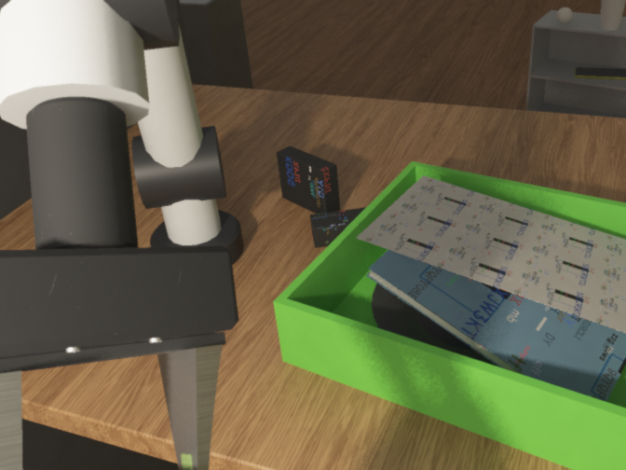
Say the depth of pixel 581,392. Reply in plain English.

The distance from the camera to pixel 581,392 is 0.576 meters.

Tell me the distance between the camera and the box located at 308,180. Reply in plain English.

The distance between the lens and the box located at 308,180 is 0.875 meters.

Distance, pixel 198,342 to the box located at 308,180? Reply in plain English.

The Euclidean distance from pixel 198,342 to the box located at 308,180 measures 0.575 meters.

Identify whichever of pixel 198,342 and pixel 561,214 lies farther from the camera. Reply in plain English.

Out of pixel 198,342 and pixel 561,214, the one further from the camera is pixel 561,214.

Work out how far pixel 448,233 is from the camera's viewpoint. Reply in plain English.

The z-distance from the camera to pixel 448,233 is 0.628 meters.

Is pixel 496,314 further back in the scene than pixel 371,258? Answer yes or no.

no

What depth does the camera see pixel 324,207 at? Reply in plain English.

From the viewpoint of this photo, pixel 324,207 is 0.876 meters away.

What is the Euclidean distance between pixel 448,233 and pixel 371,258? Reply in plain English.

The vector from pixel 448,233 to pixel 371,258 has a length of 0.163 meters.

